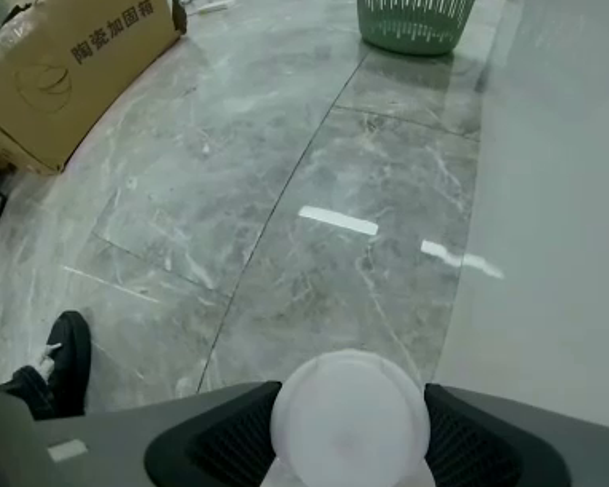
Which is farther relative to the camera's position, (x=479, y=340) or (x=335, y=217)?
(x=335, y=217)

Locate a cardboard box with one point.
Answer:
[66, 31]

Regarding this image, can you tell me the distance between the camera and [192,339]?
0.312 meters

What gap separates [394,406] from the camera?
0.214 feet

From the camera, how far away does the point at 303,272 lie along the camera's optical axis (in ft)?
1.043

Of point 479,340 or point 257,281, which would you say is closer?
point 479,340

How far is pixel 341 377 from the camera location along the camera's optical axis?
76 millimetres

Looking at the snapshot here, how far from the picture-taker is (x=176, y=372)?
0.976 feet

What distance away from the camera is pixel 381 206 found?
1.100 ft

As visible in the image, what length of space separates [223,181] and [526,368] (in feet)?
1.744

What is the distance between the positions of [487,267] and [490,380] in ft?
0.483

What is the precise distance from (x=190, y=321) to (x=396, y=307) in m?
0.279

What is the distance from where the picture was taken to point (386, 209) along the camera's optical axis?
1.086 feet

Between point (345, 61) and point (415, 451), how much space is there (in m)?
0.705

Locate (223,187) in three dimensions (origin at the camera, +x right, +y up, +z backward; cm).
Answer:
(-13.7, 9.4, -41.0)

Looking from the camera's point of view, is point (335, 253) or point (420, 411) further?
point (335, 253)

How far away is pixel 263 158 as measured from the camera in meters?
0.420

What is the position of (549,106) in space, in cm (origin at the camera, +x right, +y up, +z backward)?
(57.4, 36.8, -36.9)
